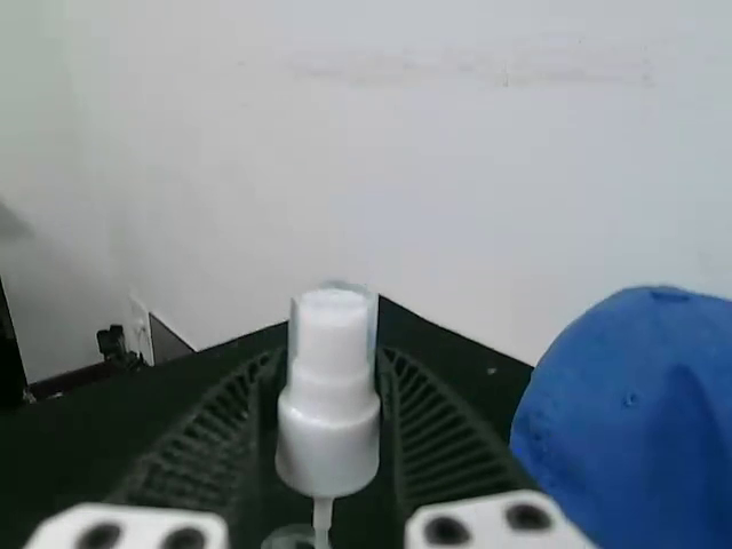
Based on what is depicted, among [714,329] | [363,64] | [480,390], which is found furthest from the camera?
[363,64]

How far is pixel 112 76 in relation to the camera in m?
1.079

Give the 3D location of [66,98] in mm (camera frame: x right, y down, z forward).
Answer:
(-729, -424, 1299)

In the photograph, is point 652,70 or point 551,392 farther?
point 652,70

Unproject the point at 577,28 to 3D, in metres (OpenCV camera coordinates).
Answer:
(0.147, -0.163, 0.352)

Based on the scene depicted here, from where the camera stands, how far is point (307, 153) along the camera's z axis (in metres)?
0.620

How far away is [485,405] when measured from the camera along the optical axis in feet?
1.217

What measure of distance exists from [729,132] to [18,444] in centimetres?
47.8

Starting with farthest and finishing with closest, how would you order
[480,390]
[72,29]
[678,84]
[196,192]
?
[72,29] > [196,192] > [480,390] > [678,84]

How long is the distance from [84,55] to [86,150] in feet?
0.853

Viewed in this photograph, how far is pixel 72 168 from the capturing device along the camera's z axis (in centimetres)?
137.2

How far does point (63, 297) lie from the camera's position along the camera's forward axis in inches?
59.93

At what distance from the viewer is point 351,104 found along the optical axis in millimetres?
539

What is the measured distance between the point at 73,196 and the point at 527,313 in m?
1.350

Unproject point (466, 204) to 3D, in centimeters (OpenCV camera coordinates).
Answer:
(9.4, -5.7, 45.6)

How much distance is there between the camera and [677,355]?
0.213 m

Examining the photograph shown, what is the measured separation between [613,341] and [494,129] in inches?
9.15

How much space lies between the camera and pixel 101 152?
1263 mm

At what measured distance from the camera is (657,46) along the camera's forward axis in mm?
318

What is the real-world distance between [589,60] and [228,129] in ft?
1.752

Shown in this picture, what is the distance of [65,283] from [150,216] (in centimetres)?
58.7

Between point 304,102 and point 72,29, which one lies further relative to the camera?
point 72,29
